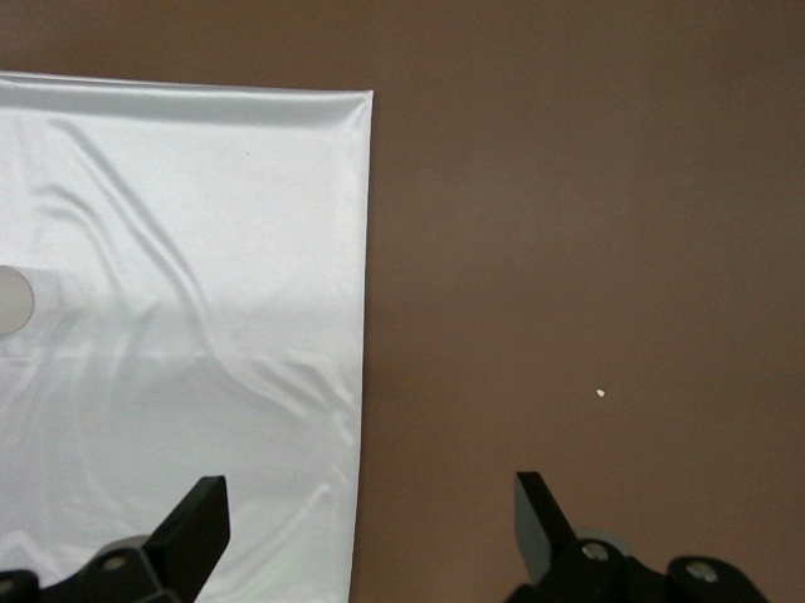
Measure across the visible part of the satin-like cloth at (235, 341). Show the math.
True size ≈ 43.9 cm
Edge pixels: (13, 334), (362, 346)
Size in the image = √((362 - 13)² + (346 - 334)²) = 349 px
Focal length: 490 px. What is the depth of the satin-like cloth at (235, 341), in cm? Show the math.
Depth = focal length × true size / size in the image = 490 × 43.9 / 349 = 61.6 cm
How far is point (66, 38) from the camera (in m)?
0.571
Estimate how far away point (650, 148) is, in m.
0.578
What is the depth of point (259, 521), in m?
0.632
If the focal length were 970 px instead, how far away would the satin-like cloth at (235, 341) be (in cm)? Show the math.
Depth = focal length × true size / size in the image = 970 × 43.9 / 349 = 122.0 cm
